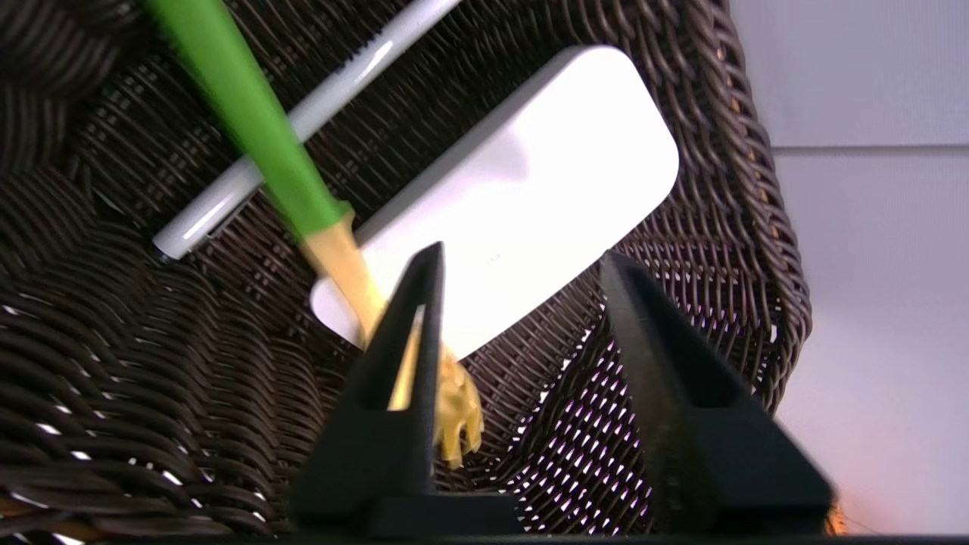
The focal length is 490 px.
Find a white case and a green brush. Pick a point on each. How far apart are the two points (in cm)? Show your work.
White case: at (530, 188), depth ≈ 15.1 cm
Green brush: at (250, 120), depth ≈ 13.8 cm
Gap across the image ≈ 8.3 cm
Depth gap = 15.1 − 13.8 = 1.3 cm
Total distance = √(gap across the image² + depth gap²) = √(8.3² + 1.3²) = 8.4 cm
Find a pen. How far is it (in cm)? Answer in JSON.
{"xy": [220, 197], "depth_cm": 15.3}
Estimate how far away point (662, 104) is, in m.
0.17
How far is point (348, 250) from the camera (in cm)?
15.1
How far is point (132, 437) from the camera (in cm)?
9.8
